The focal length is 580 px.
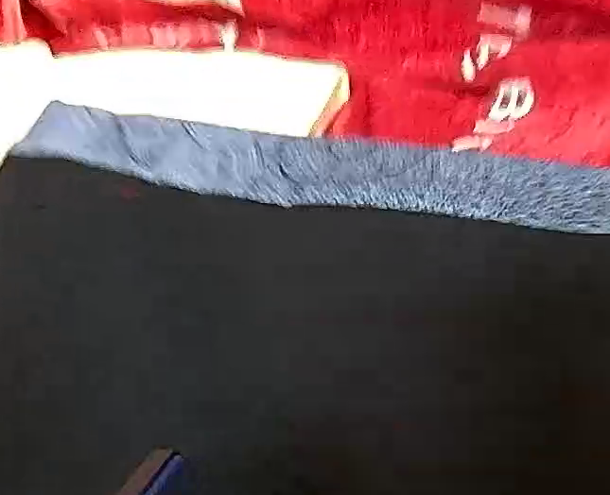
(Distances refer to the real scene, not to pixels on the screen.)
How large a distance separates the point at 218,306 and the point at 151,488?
15.3 centimetres

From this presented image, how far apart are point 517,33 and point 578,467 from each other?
0.242 m

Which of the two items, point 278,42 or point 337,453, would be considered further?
point 278,42

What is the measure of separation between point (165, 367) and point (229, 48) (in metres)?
0.269

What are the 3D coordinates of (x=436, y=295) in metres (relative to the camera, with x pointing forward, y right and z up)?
(0.216, 0.049, -0.018)

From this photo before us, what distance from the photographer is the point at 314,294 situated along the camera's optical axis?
240 mm

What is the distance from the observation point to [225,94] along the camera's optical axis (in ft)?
1.139

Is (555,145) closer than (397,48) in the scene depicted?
Yes

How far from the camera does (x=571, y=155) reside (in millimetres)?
242

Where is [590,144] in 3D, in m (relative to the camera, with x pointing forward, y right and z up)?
(0.239, 0.127, 0.049)

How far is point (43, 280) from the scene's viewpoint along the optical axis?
30.1 centimetres

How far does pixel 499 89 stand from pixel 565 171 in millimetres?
102

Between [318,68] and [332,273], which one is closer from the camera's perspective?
[332,273]

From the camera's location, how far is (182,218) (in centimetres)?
29.2

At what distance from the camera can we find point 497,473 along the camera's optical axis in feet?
0.526

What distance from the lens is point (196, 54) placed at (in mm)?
404

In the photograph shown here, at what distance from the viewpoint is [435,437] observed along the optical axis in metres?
0.178

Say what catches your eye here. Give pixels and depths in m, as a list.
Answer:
- blue-grey cloth (549, 197): 0.227 m
- pants (454, 353): 0.196 m
